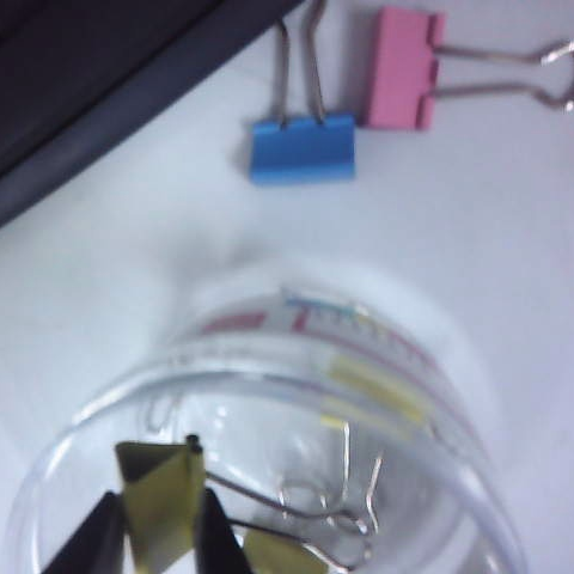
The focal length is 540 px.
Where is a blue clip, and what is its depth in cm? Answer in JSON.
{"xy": [305, 150], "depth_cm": 13.3}
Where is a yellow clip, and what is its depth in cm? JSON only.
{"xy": [164, 475], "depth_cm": 9.4}
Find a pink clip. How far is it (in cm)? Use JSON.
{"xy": [409, 35], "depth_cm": 12.2}
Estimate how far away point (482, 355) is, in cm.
13.9
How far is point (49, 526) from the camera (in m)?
0.147
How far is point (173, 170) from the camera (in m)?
0.150
